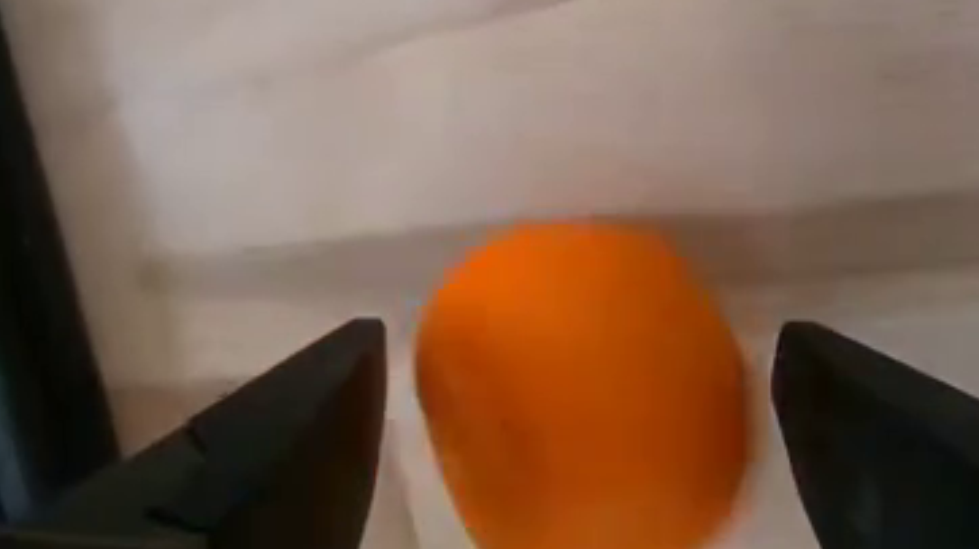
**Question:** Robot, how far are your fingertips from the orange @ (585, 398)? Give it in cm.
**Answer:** about 1.4 cm

